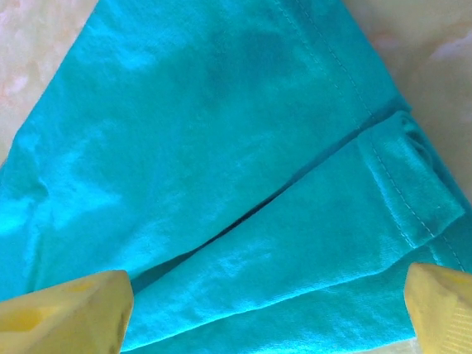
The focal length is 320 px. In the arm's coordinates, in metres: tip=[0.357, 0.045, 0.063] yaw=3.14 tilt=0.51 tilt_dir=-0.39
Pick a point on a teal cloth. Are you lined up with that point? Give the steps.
Teal cloth: pixel (221, 146)
Spot straight below the gripper: (311, 228)
Gap right in the picture ≈ -0.042 m
Gap up in the picture ≈ 0.029 m
Picture right, in the arm's axes = (cos(yaw), sin(yaw)) = (cos(3.14), sin(3.14)) = (-1.000, 0.002)
Picture up, in the arm's axes = (-sin(yaw), cos(yaw)) = (-0.002, -1.000)
Move = gap right × picture right + gap up × picture up = -0.042 × (-1.000, 0.002) + 0.029 × (-0.002, -1.000) = (0.042, -0.029) m
New position = tip + move = (0.357, 0.045) + (0.042, -0.029) = (0.399, 0.016) m
Distance to move = √(0.042² + (-0.029)²) = 0.051 m
Lined up (within 0.02 m)? 0.051 ≥ 0.02, so no
